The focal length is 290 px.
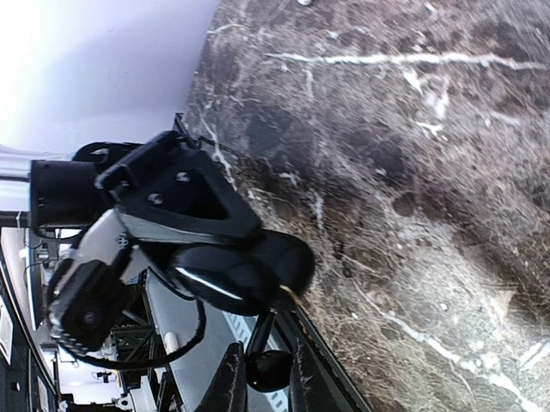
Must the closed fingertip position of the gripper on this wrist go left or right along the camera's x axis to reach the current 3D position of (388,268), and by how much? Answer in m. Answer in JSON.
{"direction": "right", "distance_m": 0.079}

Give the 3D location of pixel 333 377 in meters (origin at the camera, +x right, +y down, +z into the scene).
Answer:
(0.055, 0.142, 0.213)

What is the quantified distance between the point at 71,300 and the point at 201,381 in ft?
1.33

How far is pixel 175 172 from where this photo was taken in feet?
0.56

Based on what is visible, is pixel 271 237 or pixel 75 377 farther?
pixel 75 377

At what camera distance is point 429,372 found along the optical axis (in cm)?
14.4

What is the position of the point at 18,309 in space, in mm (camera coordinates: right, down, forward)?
(-2793, 1153, 2352)

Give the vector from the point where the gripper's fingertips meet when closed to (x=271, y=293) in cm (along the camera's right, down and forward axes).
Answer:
(0.1, -2.2, 0.6)

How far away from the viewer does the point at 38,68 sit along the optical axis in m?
0.41

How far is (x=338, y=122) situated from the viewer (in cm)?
22.1

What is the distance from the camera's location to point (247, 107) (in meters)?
0.34

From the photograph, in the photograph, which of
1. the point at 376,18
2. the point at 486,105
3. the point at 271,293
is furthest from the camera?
the point at 376,18

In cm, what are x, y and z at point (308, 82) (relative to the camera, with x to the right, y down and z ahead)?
(3.8, -11.3, 25.0)

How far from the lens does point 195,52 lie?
1.765 feet

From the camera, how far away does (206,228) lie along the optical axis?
0.449 feet

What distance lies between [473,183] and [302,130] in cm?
15.9

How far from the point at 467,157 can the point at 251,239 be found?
0.13 meters

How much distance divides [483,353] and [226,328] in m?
0.31

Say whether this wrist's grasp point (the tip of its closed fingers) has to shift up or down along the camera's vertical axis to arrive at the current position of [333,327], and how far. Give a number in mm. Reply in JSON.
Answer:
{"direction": "down", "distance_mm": 44}

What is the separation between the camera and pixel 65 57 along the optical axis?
1.408 ft

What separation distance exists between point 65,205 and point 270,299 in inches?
7.47

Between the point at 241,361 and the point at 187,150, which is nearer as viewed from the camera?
the point at 241,361

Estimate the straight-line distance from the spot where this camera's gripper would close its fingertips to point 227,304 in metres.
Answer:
0.02

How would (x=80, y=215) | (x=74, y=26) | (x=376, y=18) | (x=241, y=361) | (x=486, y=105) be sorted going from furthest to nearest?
1. (x=74, y=26)
2. (x=80, y=215)
3. (x=376, y=18)
4. (x=486, y=105)
5. (x=241, y=361)

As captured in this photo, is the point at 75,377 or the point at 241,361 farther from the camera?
the point at 75,377

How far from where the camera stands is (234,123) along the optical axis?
36.9 centimetres

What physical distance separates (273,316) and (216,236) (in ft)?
0.15
